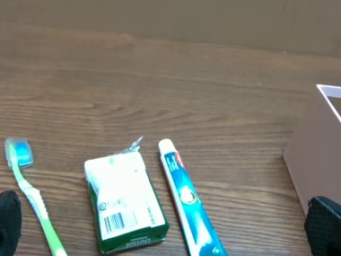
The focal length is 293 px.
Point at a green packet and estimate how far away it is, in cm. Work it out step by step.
Position in the image: (125, 205)
Endpoints: (92, 208), (153, 189)
Apparent size = sqrt((153 - 92)^2 + (208 - 189)^2) = 64 px
Actual size: about 5.4 cm
Distance = focal length * actual size / apparent size = 293 * 5.4 / 64 = 24.7 cm
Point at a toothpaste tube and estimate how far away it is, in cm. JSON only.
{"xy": [187, 201], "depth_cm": 26.6}
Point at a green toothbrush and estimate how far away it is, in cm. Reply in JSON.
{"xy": [31, 197], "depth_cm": 26.3}
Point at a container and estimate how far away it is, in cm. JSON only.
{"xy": [327, 175], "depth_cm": 25.4}
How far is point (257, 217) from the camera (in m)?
0.280
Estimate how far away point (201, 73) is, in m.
0.502
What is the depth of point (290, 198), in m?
0.303
